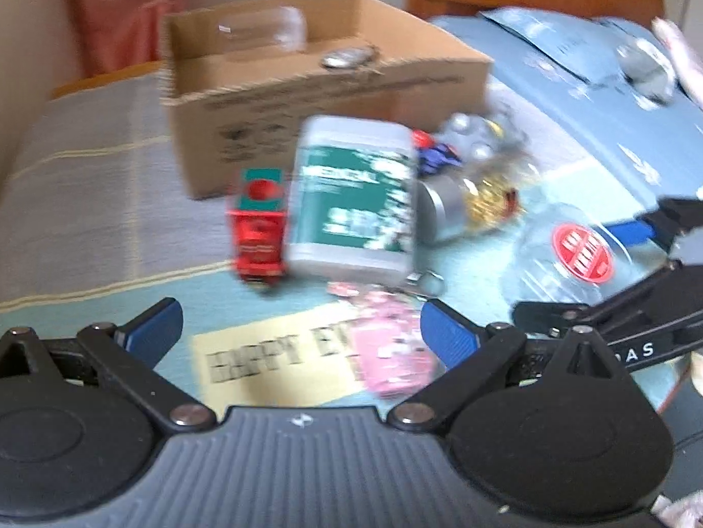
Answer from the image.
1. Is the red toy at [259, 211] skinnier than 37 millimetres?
yes
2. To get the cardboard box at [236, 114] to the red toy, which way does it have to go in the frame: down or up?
down
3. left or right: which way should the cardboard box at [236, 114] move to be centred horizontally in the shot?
right
